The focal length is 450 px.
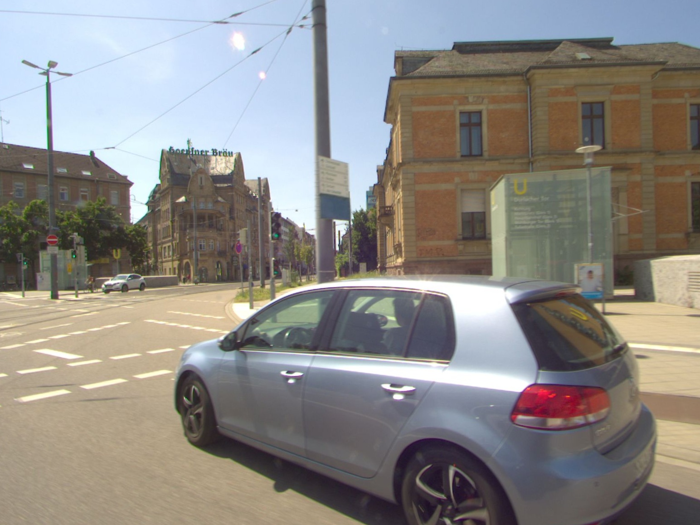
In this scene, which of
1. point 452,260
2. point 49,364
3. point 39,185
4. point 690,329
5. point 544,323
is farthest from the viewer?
point 39,185

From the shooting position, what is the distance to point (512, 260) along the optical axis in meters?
15.0

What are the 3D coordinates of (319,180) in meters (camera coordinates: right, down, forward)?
(-0.62, -1.63, 9.26)

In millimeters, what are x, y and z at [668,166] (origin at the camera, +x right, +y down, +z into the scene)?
(17011, -4905, 23555)

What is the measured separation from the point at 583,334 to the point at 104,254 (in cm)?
6947

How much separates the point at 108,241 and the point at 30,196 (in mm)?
11693

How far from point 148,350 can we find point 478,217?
2355cm

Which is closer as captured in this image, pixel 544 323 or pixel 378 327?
pixel 544 323

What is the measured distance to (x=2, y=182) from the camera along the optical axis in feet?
199

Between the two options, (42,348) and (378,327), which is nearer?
(378,327)

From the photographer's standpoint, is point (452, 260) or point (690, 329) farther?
point (452, 260)

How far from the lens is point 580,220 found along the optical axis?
14688 millimetres

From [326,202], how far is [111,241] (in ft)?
206

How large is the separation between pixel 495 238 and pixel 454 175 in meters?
3.89

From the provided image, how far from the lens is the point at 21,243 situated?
56.1 metres

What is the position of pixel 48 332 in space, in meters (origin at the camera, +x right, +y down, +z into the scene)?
(-7.55, 1.70, 11.25)

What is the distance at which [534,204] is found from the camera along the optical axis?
14874mm

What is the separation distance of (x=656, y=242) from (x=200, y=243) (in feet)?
228

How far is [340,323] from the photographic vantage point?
2.84m

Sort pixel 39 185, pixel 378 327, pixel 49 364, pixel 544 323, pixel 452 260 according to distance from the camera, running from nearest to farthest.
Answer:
pixel 544 323
pixel 378 327
pixel 49 364
pixel 452 260
pixel 39 185

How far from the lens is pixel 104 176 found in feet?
228

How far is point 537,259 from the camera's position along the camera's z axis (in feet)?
48.7

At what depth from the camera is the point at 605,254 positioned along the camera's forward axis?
573 inches
